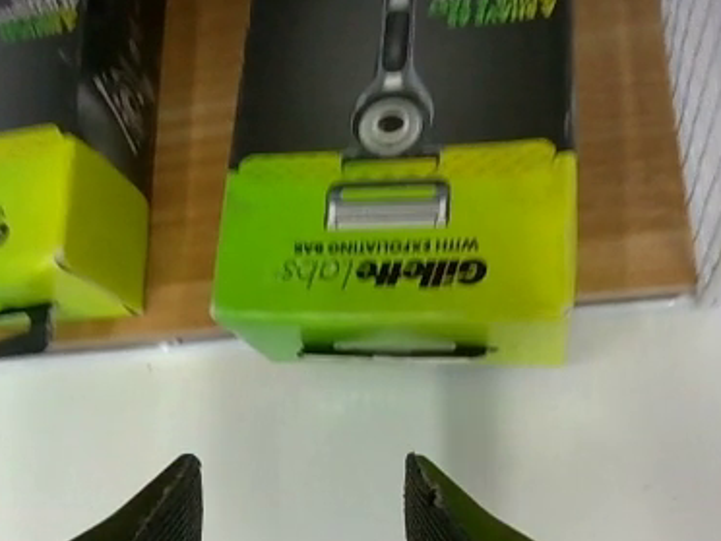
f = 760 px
Prompt: Is the lateral offset of the green-and-black Gillette pack at <400, 212> from the gripper's approach axis more than 1.9 inches?
A. No B. Yes
Response: A

Prompt: is the wooden board at <632, 212> too far away for the fingertips if they can only reach 20 inches?
A. Yes B. No
Response: B

Prompt: Determine whether a 2 inches forward translation of the gripper leaves the fingertips short of the point level with the green-and-black Gillette pack at <400, 212>.
A. No B. Yes
Response: B

